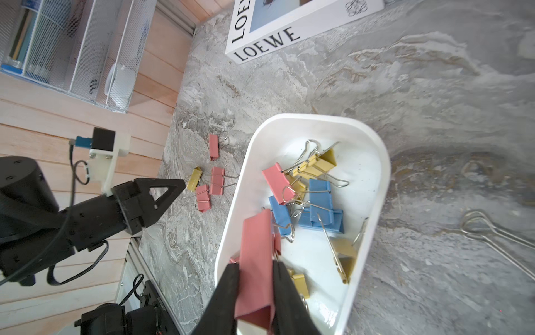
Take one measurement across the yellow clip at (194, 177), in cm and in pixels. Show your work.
True size ≈ 5.5 cm
Endpoints: (190, 190), (199, 167)
Size in pixels = √((199 - 190)² + (190 - 167)²) = 25 px
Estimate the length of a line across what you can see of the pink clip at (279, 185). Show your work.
True size ≈ 5.1 cm
Endpoints: (269, 167), (288, 201)
Size in pixels = √((288 - 269)² + (201 - 167)²) = 39 px
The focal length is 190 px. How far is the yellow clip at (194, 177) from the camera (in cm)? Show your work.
Distance = focal length · true size / size in pixels = 190 · 5.5 / 25 = 41.8 cm
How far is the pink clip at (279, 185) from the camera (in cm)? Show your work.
Distance = focal length · true size / size in pixels = 190 · 5.1 / 39 = 24.8 cm
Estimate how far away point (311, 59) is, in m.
0.295
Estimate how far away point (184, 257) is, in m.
0.429
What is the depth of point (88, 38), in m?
0.431
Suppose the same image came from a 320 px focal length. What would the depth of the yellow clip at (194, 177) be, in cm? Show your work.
Distance = focal length · true size / size in pixels = 320 · 5.5 / 25 = 70.4 cm
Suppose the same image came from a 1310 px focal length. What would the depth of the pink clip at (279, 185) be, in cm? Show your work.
Distance = focal length · true size / size in pixels = 1310 · 5.1 / 39 = 171.3 cm
